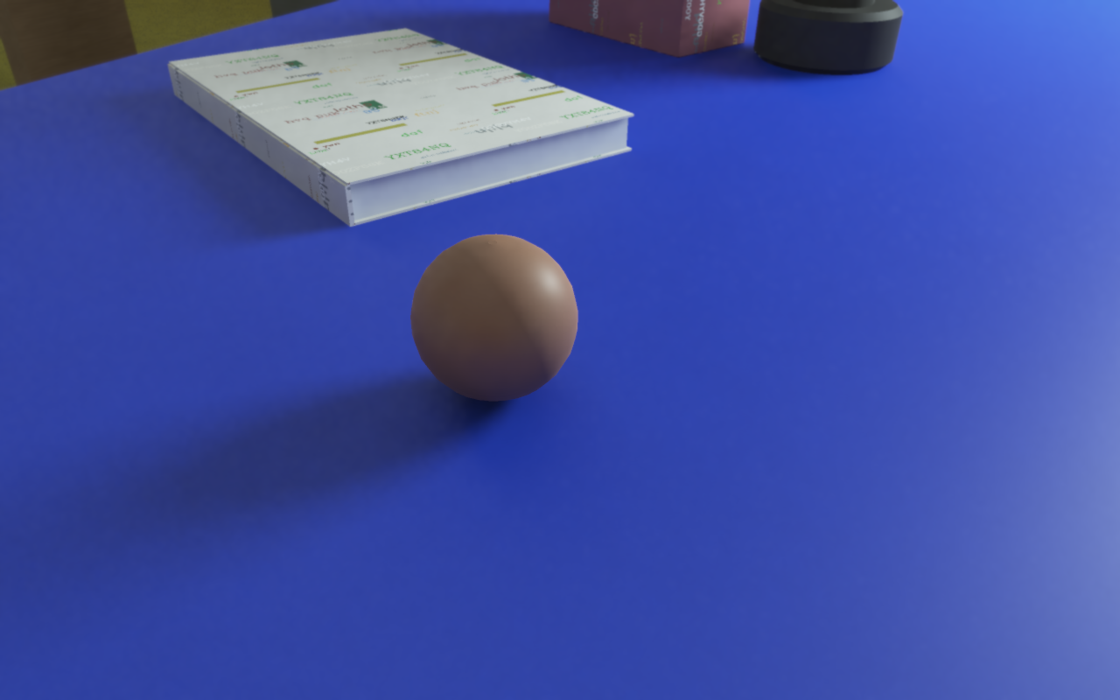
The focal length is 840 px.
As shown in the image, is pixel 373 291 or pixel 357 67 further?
pixel 357 67

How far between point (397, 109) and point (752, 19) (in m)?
0.361

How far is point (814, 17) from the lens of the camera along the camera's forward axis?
1.590 ft

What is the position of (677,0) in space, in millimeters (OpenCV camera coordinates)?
(72, -213, 513)

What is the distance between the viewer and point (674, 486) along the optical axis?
7.69 inches

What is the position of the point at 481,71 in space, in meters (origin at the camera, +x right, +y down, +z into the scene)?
(-0.040, -0.143, 0.432)

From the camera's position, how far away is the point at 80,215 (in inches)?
12.44

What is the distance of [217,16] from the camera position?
3.708m

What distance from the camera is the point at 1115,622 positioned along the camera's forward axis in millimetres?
165

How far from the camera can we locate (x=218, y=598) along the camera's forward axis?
0.166 metres

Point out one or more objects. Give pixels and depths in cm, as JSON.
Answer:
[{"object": "ball", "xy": [493, 318], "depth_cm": 19.5}]

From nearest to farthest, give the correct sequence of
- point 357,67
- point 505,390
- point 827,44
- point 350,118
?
point 505,390 < point 350,118 < point 357,67 < point 827,44

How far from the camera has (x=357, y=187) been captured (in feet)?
1.012

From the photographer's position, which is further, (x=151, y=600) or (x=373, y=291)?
(x=373, y=291)

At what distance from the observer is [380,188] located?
0.315 meters

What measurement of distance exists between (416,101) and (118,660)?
0.947 feet

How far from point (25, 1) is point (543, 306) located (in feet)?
9.744

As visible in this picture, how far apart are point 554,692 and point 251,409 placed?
0.372 feet
